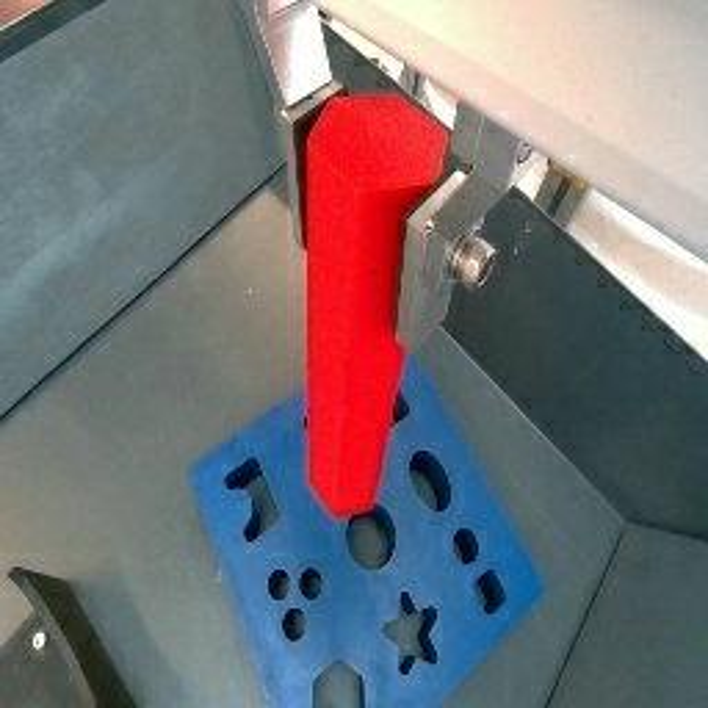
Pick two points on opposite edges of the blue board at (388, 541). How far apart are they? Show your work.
Physical size ≈ 23.5 cm
Endpoints: (233, 597), (496, 503)
Size in pixels = √((496 − 233)² + (597 − 503)²) = 279 px
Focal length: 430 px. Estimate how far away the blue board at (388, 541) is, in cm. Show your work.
Distance = focal length × physical size / size in pixels = 430 × 23.5 / 279 = 36.2 cm
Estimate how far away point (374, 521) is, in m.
0.42
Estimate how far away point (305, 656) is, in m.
0.34
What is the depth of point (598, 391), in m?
0.40
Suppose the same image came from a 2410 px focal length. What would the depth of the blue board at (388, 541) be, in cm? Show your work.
Distance = focal length × physical size / size in pixels = 2410 × 23.5 / 279 = 203.0 cm
